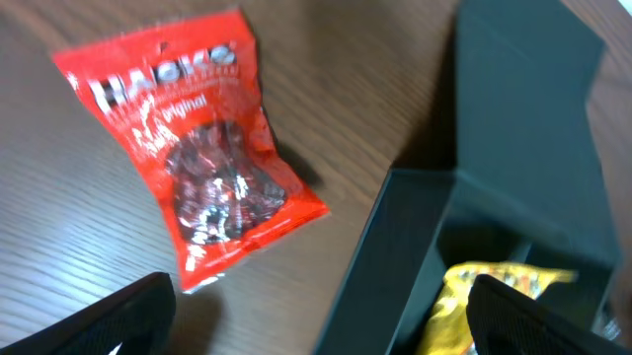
How much distance separates the camera from the red snack packet near 163,80 in metres? Answer: 0.194
Does the yellow candy bag near 446,340 lie closer than 0.52m to the tips of the claw? True or false? Answer: True.
lateral offset of the red snack packet near 163,80 from the gripper fingers in metres? Answer: left: 0.094
